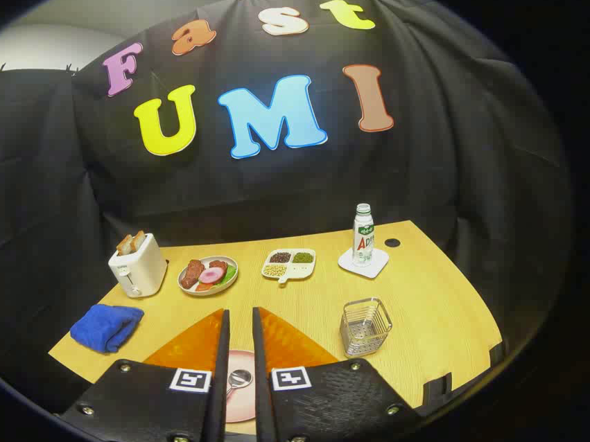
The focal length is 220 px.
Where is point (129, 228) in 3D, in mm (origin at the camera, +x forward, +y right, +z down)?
(824, -749, 48)

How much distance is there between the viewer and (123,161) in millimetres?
682

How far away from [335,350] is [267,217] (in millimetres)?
588

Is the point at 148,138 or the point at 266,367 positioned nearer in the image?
the point at 266,367

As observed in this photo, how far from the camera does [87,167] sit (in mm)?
668

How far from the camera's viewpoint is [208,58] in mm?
545

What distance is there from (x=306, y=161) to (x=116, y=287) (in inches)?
33.30

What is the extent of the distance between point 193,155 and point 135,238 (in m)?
0.394

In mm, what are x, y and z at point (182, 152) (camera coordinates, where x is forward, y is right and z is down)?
(699, -395, -288)

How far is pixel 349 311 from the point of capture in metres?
0.461

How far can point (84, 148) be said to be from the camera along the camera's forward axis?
0.624m

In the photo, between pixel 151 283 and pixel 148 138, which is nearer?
pixel 151 283

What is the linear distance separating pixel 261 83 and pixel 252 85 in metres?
0.034

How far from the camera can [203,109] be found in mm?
637

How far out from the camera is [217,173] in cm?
74.6

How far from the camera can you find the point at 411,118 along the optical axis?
27.15 inches

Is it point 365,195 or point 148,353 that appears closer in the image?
point 148,353

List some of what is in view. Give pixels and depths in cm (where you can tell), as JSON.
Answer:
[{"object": "folded blue cloth", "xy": [107, 326], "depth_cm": 32.7}, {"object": "metal spoon", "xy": [238, 378], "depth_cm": 30.2}, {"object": "divided dish", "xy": [288, 264], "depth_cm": 66.0}, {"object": "wire cutlery holder", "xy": [365, 327]}, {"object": "bottle", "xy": [363, 234], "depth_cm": 57.5}, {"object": "orange placemat", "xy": [193, 344], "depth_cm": 8.9}]
